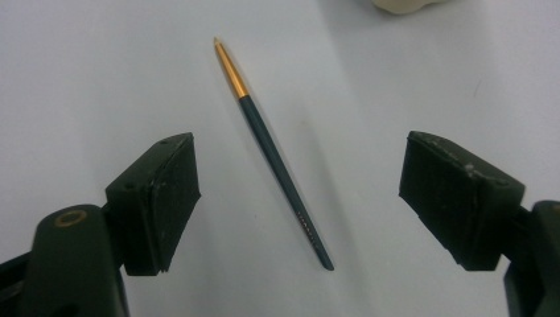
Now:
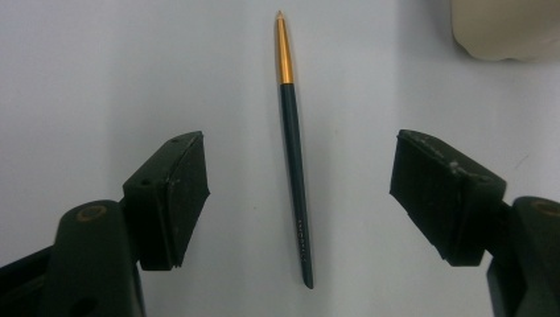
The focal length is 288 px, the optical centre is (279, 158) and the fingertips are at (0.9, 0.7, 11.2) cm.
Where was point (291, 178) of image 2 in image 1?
[278, 178]
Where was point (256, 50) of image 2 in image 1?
[207, 78]
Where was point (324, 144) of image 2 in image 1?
[296, 137]
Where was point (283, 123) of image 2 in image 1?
[253, 133]
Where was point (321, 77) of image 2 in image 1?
[271, 80]
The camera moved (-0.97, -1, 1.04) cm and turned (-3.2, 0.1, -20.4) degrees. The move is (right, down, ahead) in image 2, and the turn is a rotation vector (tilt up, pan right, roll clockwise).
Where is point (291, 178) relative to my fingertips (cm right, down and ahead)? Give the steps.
Same point in image 1: (278, 178)
Lens distortion: small
Corrected for the turn = (278, 178) rotated by (3.2, -0.1, 20.4) degrees = (273, 161)
Parallax in x = 273 − 291 = -18 px
Pixels from centre = 273 − 279 = -6 px
Depth = (focal length × move right − pixels from centre × move ahead) / parallax = (288 × (-0.97) − (-6) × 1.04) / (-18) = (-279.36 − (-6.24)) / (-18) = -273.12 / (-18) = 15.2 cm
Right of the camera = (x − centre x) × depth / focal length = (291 − 279) × 15.2 / 288 = 0.6 cm
Down from the camera = (y − centre y) × depth / focal length = (178 − 158) × 15.2 / 288 = 1.1 cm
Offset = (right, down, depth) − fingertips = (0.6, 1.1, 15.2) − (0.9, 0.7, 11.2) = (-0.3, 0.4, 4.0) cm
Would closing now pinch that exact spot? no
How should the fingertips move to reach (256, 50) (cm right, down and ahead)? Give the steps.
Same point in image 1: (207, 78)
Lens distortion: small
Corrected for the turn = (207, 78) rotated by (3.2, -0.1, 20.4) degrees = (241, 40)
Parallax in x = 241 − 256 = -15 px
Pixels from centre = 241 − 279 = -38 px
Depth = (focal length × move right − pixels from centre × move ahead) / parallax = (288 × (-0.97) − (-38) × 1.04) / (-15) = (-279.36 − (-39.52)) / (-15) = -239.84 / (-15) = 16.0 cm
Right of the camera = (x − centre x) × depth / focal length = (256 − 279) × 16.0 / 288 = -1.3 cm
Down from the camera = (y − centre y) × depth / focal length = (50 − 158) × 16.0 / 288 = -6.0 cm
Offset = (right, down, depth) − fingertips = (-1.3, -6.0, 16.0) − (0.9, 0.7, 11.2) = (-2.2, -6.7, 4.8) cm
Would closing now pinch that exact spot? no
